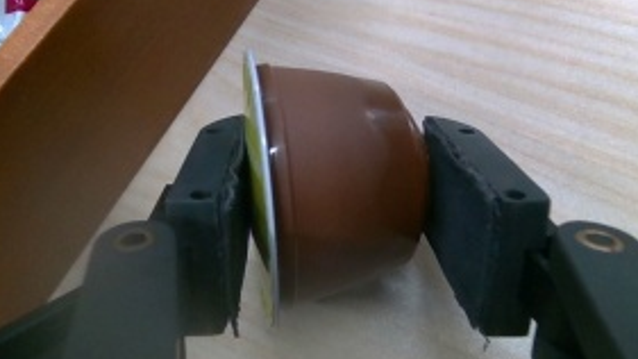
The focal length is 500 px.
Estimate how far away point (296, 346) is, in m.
0.109
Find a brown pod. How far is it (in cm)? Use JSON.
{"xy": [348, 153], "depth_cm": 8.2}
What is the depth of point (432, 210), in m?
0.090
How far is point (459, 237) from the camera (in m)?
0.080
